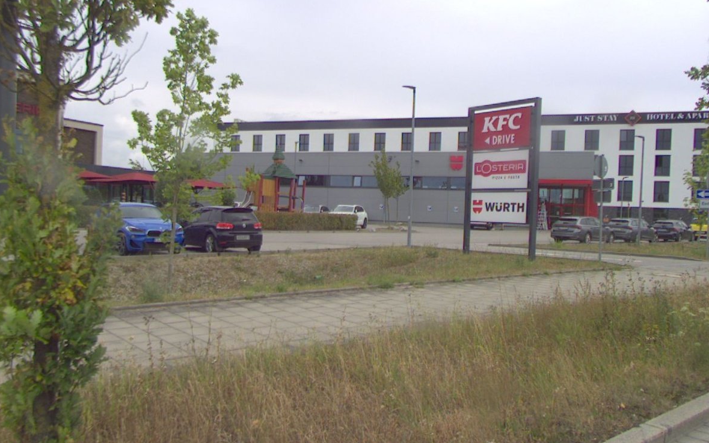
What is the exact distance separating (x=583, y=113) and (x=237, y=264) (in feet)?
240

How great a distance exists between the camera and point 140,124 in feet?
42.9

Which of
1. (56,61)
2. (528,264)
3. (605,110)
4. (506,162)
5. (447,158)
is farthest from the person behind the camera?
(605,110)

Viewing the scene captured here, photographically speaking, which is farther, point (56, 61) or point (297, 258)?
point (297, 258)

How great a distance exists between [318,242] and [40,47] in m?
22.2

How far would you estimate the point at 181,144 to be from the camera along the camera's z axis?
499 inches

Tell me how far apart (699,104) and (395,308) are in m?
6.56

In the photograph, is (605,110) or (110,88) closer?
(110,88)

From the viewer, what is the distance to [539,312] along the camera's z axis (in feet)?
27.6

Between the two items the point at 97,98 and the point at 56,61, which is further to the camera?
the point at 97,98

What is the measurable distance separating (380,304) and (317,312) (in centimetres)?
115

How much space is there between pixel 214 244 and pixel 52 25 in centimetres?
1586

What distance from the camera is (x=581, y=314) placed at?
7703 mm

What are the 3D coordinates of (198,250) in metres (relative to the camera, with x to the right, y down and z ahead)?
(-5.04, 0.92, 18.83)

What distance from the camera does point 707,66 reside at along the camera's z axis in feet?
35.7

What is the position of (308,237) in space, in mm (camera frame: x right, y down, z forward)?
(-2212, 741, 28137)

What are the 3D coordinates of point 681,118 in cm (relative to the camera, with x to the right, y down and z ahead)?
(4019, -1223, 7727)

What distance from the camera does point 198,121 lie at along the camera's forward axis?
510 inches

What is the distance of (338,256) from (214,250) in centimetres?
386

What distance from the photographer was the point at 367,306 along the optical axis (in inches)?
341

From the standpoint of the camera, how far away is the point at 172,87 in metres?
13.0

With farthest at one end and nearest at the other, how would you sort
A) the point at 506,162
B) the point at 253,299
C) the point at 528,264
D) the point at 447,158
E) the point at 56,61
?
the point at 447,158, the point at 506,162, the point at 528,264, the point at 253,299, the point at 56,61

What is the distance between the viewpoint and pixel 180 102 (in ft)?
39.5
